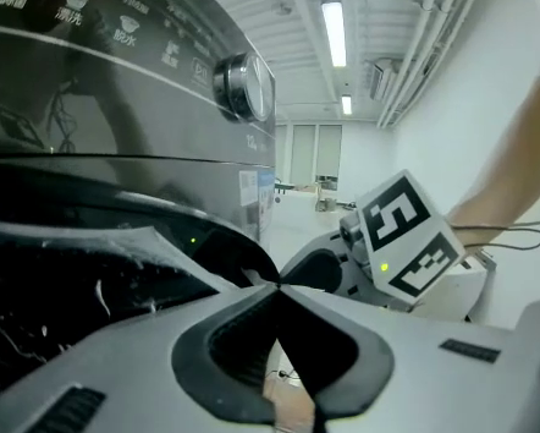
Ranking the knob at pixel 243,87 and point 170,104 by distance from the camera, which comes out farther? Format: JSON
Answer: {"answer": "knob at pixel 243,87"}
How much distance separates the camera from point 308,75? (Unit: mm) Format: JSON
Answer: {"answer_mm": 2778}
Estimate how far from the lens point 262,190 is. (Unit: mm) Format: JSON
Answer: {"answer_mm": 214}
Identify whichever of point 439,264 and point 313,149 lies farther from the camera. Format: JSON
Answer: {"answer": "point 313,149"}
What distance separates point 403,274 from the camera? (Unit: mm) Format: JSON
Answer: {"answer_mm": 112}
